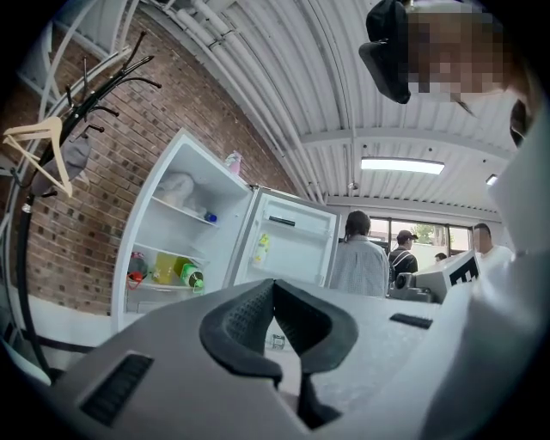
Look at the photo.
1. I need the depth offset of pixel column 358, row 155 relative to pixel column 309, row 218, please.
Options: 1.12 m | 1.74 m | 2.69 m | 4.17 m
1.12 m
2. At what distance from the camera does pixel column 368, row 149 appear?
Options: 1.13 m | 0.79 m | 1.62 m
1.62 m
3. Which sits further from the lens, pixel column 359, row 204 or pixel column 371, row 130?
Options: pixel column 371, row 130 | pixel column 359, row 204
pixel column 359, row 204
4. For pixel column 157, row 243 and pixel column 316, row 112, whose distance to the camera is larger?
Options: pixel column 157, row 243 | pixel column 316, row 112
pixel column 316, row 112
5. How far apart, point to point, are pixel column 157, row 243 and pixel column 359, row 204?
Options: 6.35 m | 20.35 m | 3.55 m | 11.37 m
3.55 m
